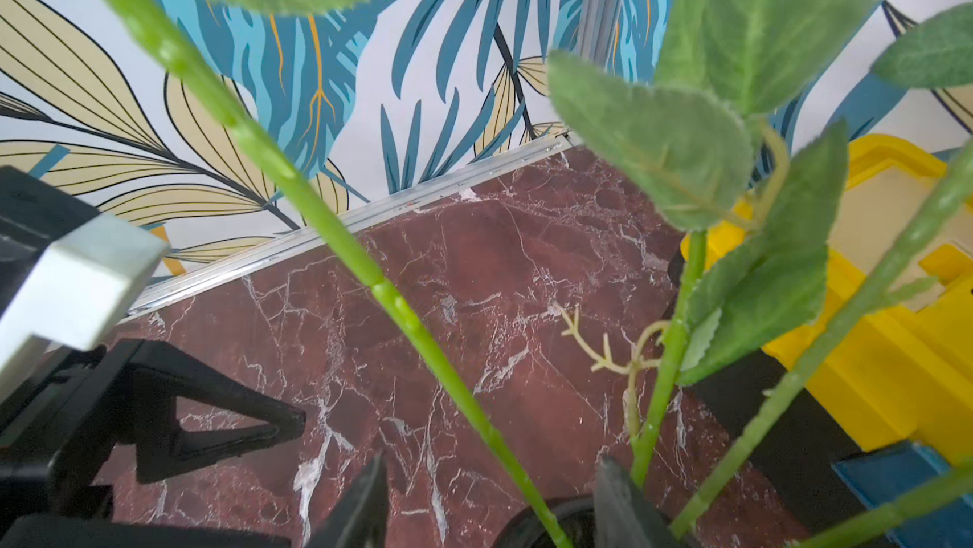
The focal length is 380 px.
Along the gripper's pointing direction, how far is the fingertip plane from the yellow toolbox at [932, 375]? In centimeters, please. Roughly 7.4 cm.
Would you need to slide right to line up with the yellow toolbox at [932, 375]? Yep.
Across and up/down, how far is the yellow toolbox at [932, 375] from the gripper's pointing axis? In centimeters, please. 20.4 cm right; 3.8 cm down.
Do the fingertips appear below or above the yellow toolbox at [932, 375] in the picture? Below.
